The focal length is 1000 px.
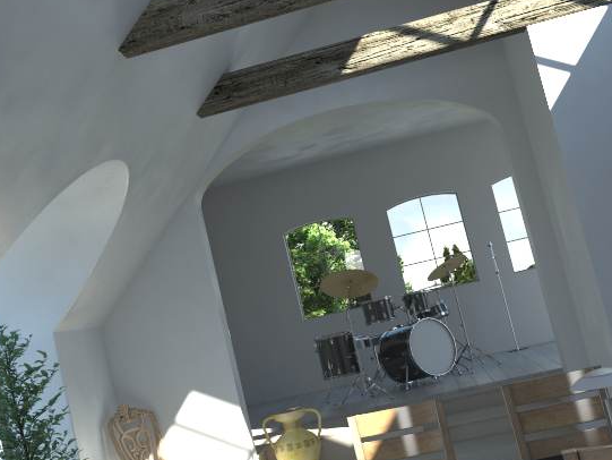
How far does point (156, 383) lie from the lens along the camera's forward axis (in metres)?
8.35

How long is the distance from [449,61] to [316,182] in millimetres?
5411

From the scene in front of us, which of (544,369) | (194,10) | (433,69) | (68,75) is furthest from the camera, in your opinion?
(544,369)

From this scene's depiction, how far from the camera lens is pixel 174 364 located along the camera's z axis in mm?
8338

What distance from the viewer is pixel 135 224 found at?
7.48 m

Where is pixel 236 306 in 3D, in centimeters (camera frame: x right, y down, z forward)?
(-94, 103, 1353)

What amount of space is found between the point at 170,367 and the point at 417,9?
3.59 meters

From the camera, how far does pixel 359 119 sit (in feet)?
36.2

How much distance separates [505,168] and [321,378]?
363cm

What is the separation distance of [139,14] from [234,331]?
8.71 m

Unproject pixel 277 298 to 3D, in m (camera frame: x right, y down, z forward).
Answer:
(-0.39, 0.91, 13.48)

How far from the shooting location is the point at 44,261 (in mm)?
7151

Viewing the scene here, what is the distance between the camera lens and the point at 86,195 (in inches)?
266

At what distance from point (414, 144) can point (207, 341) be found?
5.92 meters

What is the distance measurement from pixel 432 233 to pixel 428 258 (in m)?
0.33

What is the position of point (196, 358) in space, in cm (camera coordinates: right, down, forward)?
(-91, 107, 833)

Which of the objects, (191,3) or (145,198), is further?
(145,198)

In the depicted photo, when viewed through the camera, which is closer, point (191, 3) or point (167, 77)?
point (191, 3)

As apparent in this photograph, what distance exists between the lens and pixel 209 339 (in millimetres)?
8326

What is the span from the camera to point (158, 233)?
8.28 m

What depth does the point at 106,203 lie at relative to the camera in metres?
6.87

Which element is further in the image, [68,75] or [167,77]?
[167,77]

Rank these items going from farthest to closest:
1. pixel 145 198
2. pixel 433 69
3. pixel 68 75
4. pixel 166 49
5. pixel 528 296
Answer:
1. pixel 528 296
2. pixel 433 69
3. pixel 145 198
4. pixel 166 49
5. pixel 68 75
